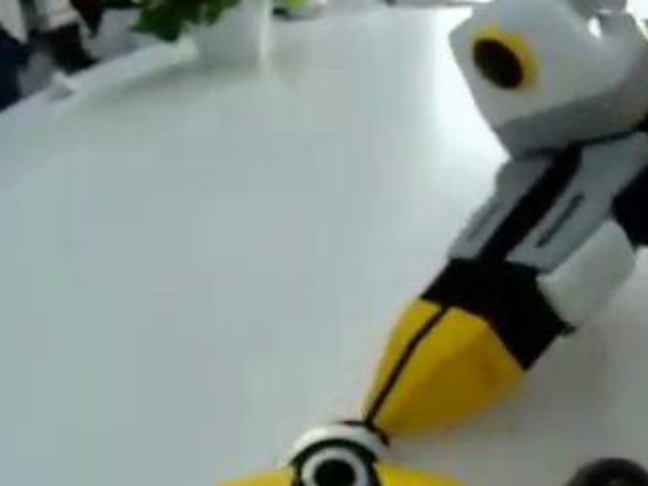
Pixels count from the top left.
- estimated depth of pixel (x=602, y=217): 10.6 centimeters.
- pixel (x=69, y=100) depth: 71.3 centimeters.
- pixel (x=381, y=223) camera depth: 26.2 centimeters.
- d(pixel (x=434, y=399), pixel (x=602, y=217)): 7.4 centimeters.
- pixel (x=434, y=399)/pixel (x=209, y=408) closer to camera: Pixel (x=434, y=399).
